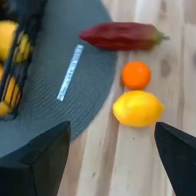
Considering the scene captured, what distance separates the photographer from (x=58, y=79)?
0.271m

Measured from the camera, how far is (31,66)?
0.274 m

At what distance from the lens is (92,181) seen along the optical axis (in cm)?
23.7

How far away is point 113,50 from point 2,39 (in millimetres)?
160

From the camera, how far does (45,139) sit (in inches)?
3.05

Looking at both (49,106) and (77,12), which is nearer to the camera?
(49,106)

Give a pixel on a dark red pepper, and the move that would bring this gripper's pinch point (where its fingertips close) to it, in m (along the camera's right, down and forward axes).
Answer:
(122, 35), offset (0.025, -0.114, 0.155)

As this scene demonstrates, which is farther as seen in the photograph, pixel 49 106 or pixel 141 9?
pixel 141 9

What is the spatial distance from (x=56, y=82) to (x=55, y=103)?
0.106ft

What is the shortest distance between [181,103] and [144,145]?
0.295 ft

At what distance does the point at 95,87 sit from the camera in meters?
0.271

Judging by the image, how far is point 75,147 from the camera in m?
0.247

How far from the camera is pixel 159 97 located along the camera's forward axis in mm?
274

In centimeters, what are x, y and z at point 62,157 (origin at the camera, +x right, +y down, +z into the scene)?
(-1.8, 3.0, 8.9)

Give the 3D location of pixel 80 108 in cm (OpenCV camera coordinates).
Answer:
(-2.6, 1.6, 26.1)

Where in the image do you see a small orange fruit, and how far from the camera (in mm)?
(136,74), 256 mm

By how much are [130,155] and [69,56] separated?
177mm

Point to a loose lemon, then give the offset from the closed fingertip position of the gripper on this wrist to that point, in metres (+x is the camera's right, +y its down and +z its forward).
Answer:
(138, 108), offset (0.040, -0.006, 0.117)

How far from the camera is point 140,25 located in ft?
0.884

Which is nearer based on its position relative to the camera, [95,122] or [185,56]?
[95,122]
